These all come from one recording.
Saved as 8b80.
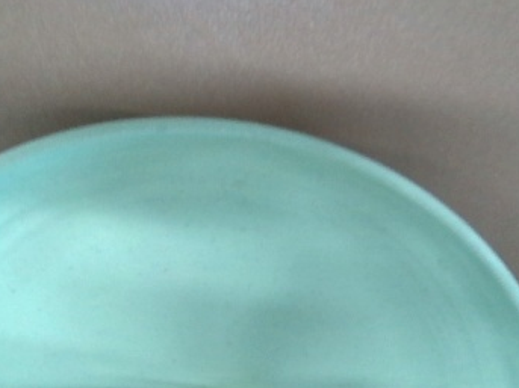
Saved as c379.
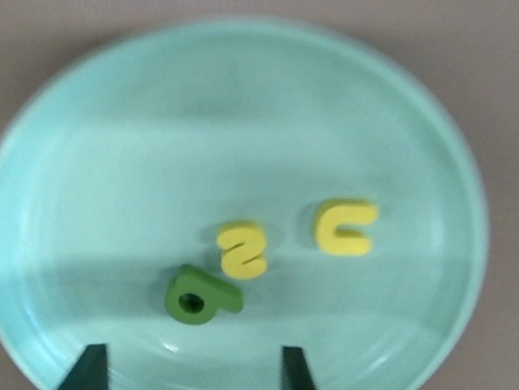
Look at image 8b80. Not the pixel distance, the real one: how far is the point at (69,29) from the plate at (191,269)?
approx. 6.8 cm
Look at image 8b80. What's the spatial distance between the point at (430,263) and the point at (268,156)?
approx. 5.0 cm
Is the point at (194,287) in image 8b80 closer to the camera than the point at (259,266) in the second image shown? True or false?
true
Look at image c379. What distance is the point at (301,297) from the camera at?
approx. 21.7 cm
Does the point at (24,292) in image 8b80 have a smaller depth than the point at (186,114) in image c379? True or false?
true
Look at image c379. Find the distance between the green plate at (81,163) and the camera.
approx. 18.4 cm
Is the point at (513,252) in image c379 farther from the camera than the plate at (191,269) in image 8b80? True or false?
true
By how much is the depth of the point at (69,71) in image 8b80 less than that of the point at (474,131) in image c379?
4.9 cm
